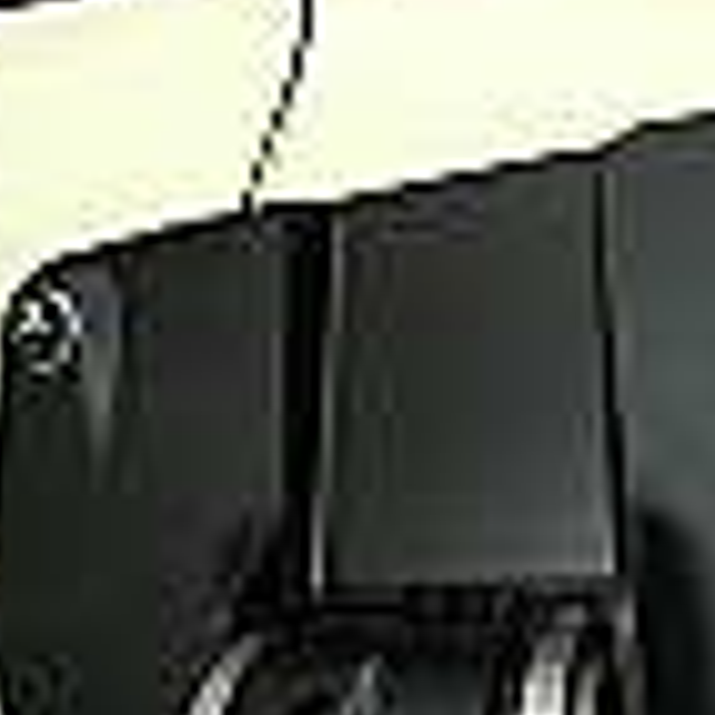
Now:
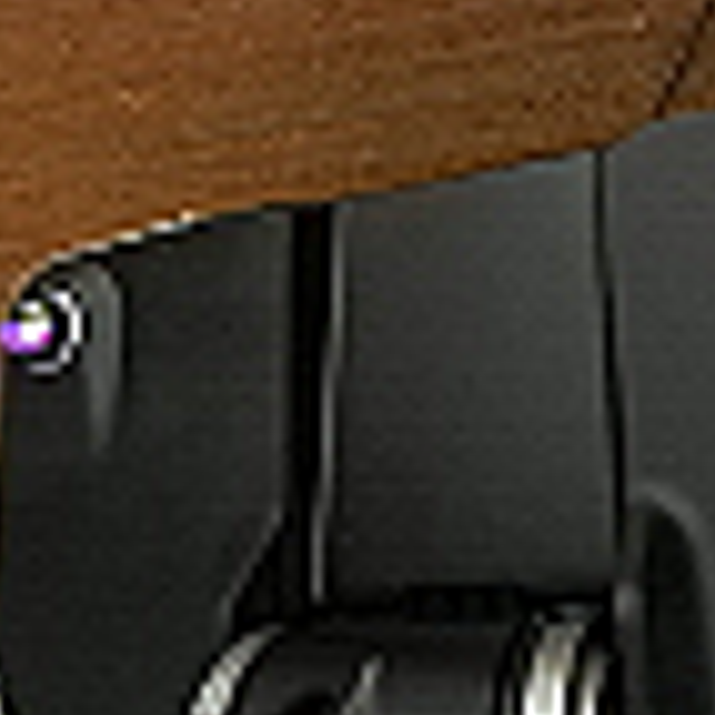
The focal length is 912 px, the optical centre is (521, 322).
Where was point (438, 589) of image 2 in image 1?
[437, 589]
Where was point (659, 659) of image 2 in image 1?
[658, 660]
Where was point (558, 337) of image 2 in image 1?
[558, 338]
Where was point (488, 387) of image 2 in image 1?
[487, 388]
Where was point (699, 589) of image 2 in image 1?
[699, 589]
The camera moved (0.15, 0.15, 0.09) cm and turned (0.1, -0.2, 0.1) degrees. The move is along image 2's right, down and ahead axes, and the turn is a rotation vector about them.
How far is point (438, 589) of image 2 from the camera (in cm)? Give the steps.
Same point in image 1: (437, 589)
Lens distortion: small
Without the rotation = (437, 589) rotated by (-0.1, 0.2, -0.1) degrees = (441, 591)
Parallax in x = 441 - 438 = 3 px, too small to triangulate
Depth: about 49.0 cm
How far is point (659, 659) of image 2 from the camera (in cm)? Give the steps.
Same point in image 1: (658, 660)
Lens distortion: small
Without the rotation = (658, 660) rotated by (-0.1, 0.2, -0.1) degrees = (662, 662)
Parallax in x = 662 - 659 = 3 px, too small to triangulate
Depth: about 40.7 cm
